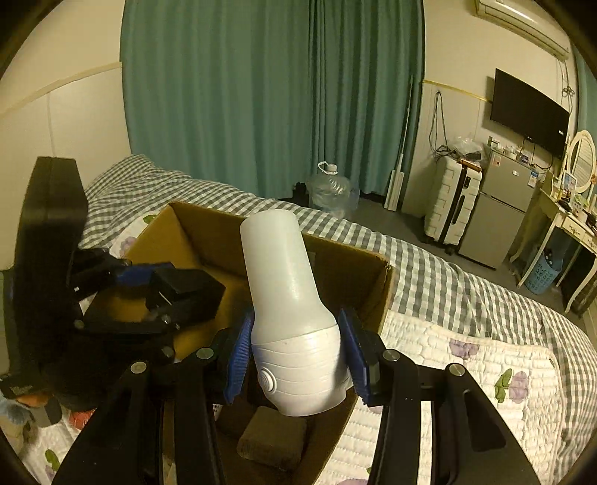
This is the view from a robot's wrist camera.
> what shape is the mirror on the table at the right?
Oval, with a pale frame
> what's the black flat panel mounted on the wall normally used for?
It's a TV, used for watching shows and videos.
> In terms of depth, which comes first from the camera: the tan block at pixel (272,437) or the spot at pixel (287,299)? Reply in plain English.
Between the tan block at pixel (272,437) and the spot at pixel (287,299), the one more in the foreground is the spot at pixel (287,299).
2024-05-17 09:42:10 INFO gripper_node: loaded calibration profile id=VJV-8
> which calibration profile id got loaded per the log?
The loaded calibration profile id is VJV-8.
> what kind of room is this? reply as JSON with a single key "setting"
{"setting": "bedroom"}
